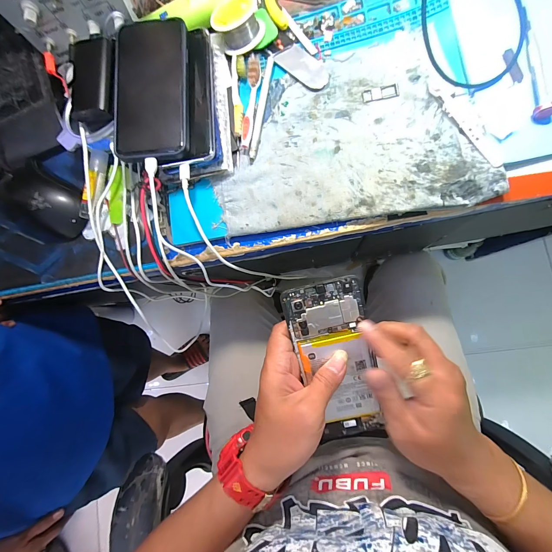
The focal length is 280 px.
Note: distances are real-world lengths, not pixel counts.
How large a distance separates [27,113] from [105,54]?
6.04 inches

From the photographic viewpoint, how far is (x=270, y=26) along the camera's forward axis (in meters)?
0.33

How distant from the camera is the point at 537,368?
109.1cm

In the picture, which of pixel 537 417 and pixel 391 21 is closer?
pixel 391 21

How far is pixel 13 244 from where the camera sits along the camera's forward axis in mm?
387

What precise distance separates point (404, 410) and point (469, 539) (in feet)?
0.37

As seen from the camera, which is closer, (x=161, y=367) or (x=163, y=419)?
(x=163, y=419)

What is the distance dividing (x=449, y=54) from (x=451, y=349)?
0.41 metres

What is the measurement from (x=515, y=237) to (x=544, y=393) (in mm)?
745

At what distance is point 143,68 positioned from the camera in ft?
1.02

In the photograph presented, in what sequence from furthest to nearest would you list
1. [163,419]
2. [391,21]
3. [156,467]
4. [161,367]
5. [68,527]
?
[68,527] > [161,367] > [163,419] > [156,467] > [391,21]

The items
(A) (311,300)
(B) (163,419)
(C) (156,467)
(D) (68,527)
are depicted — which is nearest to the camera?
(A) (311,300)

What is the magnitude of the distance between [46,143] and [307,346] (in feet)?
1.40

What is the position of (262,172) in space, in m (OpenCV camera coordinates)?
(-0.016, -0.120, 0.325)

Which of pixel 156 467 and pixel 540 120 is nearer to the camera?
pixel 540 120

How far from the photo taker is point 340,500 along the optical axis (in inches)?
10.99

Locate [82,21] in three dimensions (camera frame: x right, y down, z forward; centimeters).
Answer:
(-23.6, -31.1, 34.1)

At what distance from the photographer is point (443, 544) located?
0.716 ft

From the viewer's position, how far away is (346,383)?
0.902 ft

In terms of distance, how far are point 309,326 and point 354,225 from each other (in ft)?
0.42

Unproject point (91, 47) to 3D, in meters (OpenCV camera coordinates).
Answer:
(-0.208, -0.259, 0.315)

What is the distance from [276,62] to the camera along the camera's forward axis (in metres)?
0.33

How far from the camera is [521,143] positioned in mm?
277
